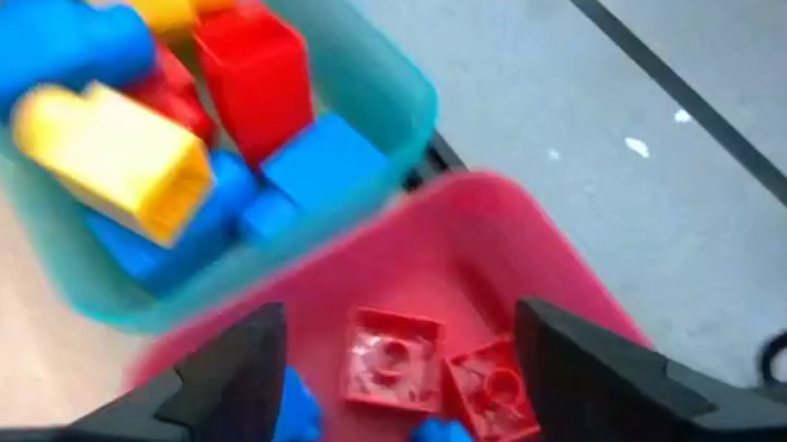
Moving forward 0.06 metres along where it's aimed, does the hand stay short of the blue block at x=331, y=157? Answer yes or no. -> Yes
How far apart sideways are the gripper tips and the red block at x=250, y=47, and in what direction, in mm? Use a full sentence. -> Taken left-right from the claw, the red block at x=250, y=47 is located 44 millimetres left.
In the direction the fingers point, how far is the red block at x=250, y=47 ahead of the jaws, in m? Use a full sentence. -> The fingertips would draw even with the red block at x=250, y=47 after a forward move of 0.087 metres.
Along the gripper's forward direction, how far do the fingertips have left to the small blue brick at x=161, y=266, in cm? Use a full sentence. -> In the pointing direction, the distance still to close between the jaws and the small blue brick at x=161, y=266 is 6.0 centimetres.
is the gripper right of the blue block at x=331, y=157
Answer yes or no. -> Yes
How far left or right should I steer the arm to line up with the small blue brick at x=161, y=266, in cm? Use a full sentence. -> Relative to the jaws, the side-to-side position of the small blue brick at x=161, y=266 is 7.4 centimetres left.
